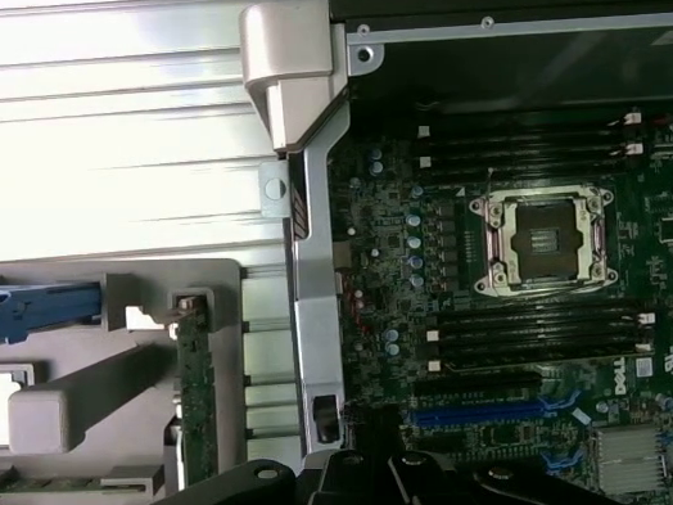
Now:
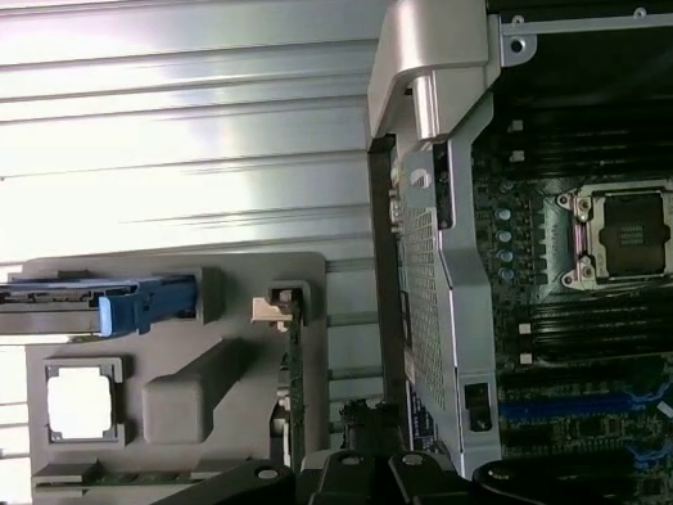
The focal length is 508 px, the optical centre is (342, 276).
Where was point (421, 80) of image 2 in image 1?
[271, 90]
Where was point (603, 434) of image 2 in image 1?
[517, 442]
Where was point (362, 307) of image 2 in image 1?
[278, 313]
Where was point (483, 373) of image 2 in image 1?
[332, 385]
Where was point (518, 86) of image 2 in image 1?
[417, 92]
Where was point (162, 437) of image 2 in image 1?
[26, 447]
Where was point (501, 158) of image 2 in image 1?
[411, 164]
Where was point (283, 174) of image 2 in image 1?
[198, 180]
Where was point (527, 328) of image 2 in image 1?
[435, 335]
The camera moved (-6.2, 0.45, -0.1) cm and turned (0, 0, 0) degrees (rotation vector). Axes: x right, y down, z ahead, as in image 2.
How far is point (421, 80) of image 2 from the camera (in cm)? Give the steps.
Same point in image 1: (271, 90)
Lens distortion: small
Without the rotation = (271, 90) rotated by (0, 0, 0) degrees = (271, 90)
Parallax in x = 271 − 421 = -150 px
Pixels from centre = 271 − 342 = -71 px
Depth = (focal length × move right − pixels from centre × move ahead) ÷ parallax = (508 × (-6.2) − (-71) × (-0.1)) ÷ (-150) = (-3149.6 − 7.1) ÷ (-150) = -3156.7 ÷ (-150) = 21.0 cm
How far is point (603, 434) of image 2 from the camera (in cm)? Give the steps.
Same point in image 1: (517, 442)
Lens distortion: small
Without the rotation = (517, 442) rotated by (0, 0, 0) degrees = (517, 442)
Parallax in x = 517 − 603 = -86 px
Pixels from centre = 517 − 342 = 175 px
Depth = (focal length × move right − pixels from centre × move ahead) ÷ parallax = (508 × (-6.2) − 175 × (-0.1)) ÷ (-86) = (-3149.6 − (-17.5)) ÷ (-86) = -3132.1 ÷ (-86) = 36.4 cm
